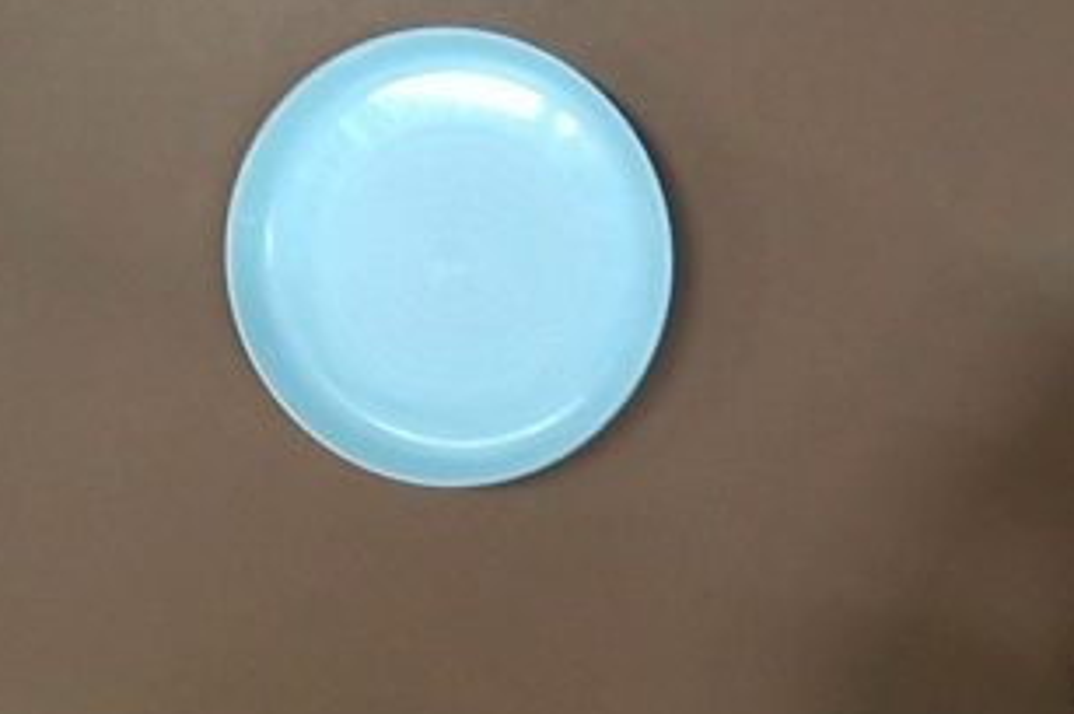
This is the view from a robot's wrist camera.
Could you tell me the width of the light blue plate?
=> approximately 18.4 cm
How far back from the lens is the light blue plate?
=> approximately 55.8 cm
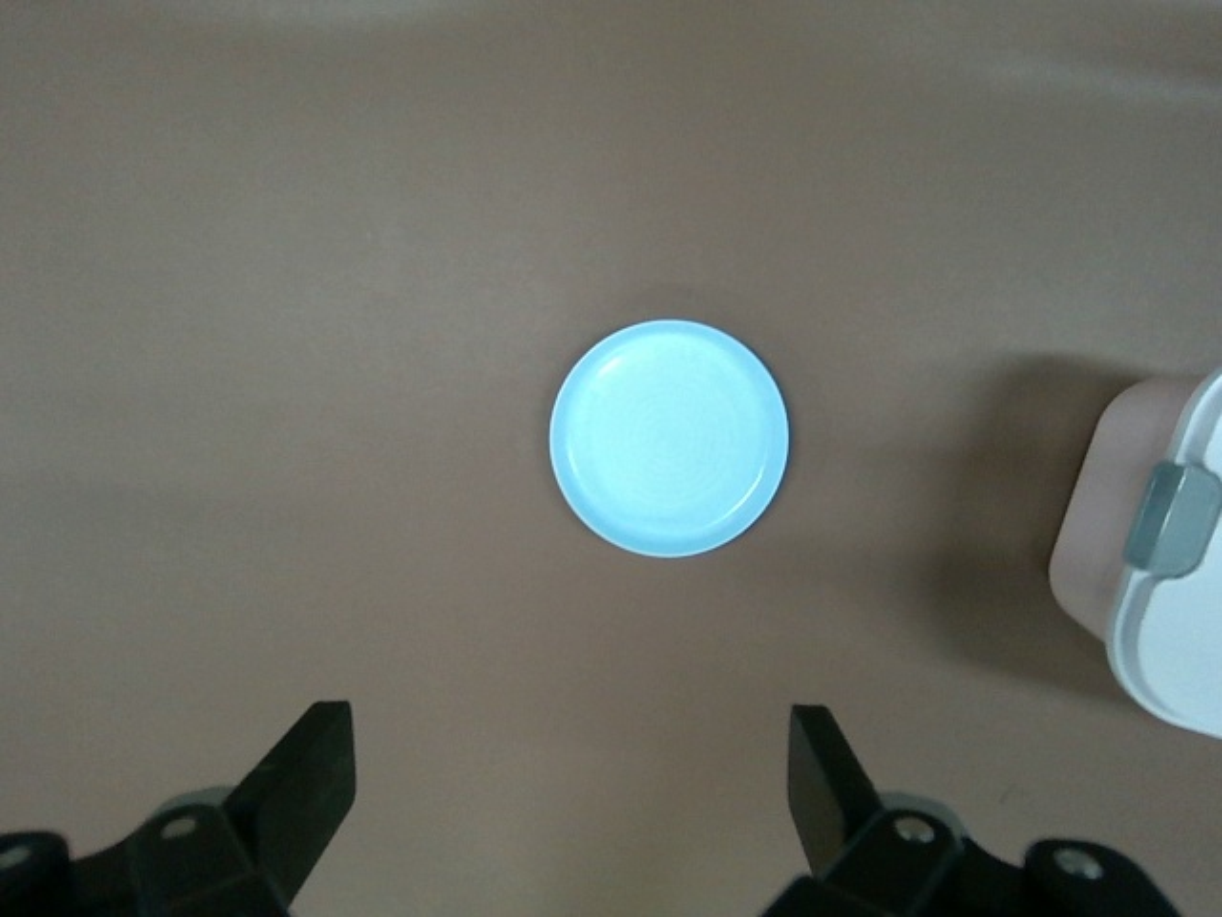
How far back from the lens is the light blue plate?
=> approximately 58.5 cm
